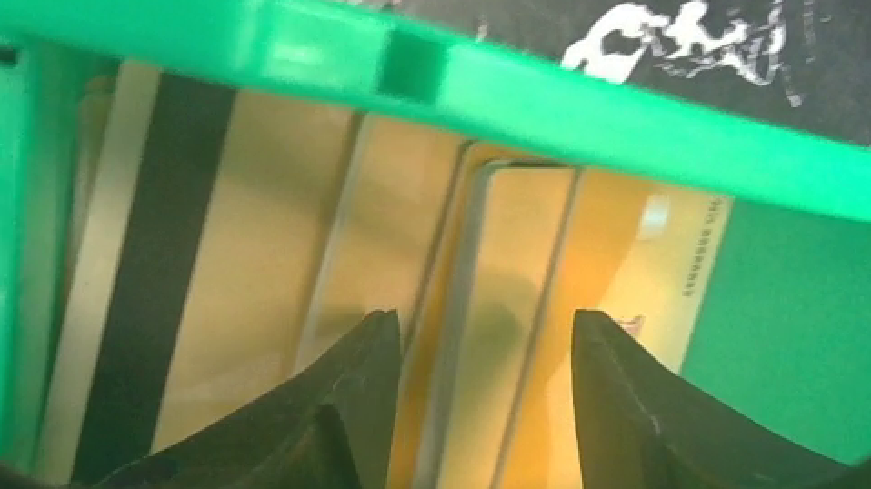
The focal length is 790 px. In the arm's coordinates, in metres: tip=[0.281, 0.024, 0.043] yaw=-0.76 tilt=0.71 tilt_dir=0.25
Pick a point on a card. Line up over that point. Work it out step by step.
Card: at (522, 193)
Where the gripper would land: (421, 288)
Offset right in the picture ≈ 0.020 m
Offset up in the picture ≈ 0.020 m
Picture right, in the arm's axes = (cos(yaw), sin(yaw)) = (cos(-0.76), sin(-0.76)) = (0.725, -0.689)
Picture up, in the arm's axes = (-sin(yaw), cos(yaw)) = (0.689, 0.725)
Move = offset right × picture right + offset up × picture up = 0.020 × (0.725, -0.689) + 0.020 × (0.689, 0.725) = (0.028, 0.001) m
Target = tip + move = (0.281, 0.024) + (0.028, 0.001) = (0.309, 0.025) m
Distance to move = √(0.028² + 0.001²) = 0.028 m
Lined up to begin with (within 0.02 m)? 0.028 ≥ 0.02, so no
